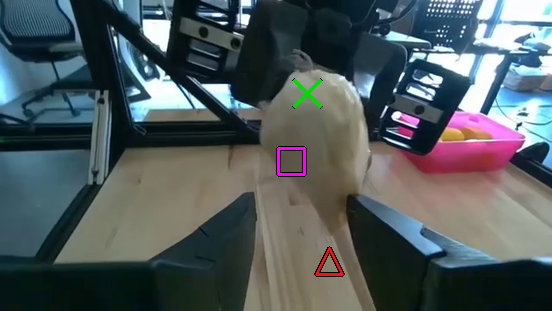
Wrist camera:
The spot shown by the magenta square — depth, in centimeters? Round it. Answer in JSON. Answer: {"answer_cm": 11}
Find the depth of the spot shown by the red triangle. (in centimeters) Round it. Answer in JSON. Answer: {"answer_cm": 32}
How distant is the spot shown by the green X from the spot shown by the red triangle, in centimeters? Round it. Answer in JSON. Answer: {"answer_cm": 26}
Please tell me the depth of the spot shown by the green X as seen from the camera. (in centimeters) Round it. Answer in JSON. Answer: {"answer_cm": 10}
